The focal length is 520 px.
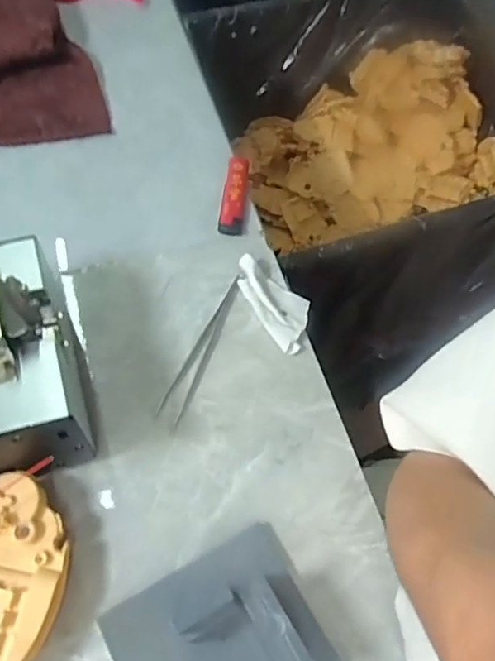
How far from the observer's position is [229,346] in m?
0.384

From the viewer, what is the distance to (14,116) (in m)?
0.477

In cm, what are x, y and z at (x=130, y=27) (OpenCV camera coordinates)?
(-12.3, -31.6, 56.1)

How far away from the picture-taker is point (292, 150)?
0.824 m

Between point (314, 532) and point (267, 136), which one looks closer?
point (314, 532)

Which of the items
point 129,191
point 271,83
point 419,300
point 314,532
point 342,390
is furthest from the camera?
point 342,390

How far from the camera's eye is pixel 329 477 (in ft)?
1.122

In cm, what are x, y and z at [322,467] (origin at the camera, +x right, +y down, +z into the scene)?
(5.0, 9.2, 34.5)

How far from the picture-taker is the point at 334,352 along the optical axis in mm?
840

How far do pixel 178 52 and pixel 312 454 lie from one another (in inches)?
16.92

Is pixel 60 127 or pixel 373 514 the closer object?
pixel 373 514

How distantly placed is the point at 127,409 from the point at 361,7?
730 mm

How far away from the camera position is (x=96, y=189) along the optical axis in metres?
0.451

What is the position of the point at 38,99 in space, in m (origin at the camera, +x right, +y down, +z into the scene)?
(-0.195, -0.214, 0.490)

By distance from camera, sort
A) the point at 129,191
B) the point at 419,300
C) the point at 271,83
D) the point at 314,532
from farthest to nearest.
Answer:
the point at 271,83 → the point at 419,300 → the point at 129,191 → the point at 314,532

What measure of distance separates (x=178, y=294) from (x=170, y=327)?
0.096 feet

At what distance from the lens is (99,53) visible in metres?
0.538

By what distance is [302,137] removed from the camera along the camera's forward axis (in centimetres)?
82.5

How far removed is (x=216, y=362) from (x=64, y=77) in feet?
1.088

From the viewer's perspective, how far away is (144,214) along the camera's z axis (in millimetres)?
444

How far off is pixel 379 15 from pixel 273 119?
20.7 centimetres

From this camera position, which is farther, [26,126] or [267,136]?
[267,136]

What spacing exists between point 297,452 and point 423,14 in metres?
0.749
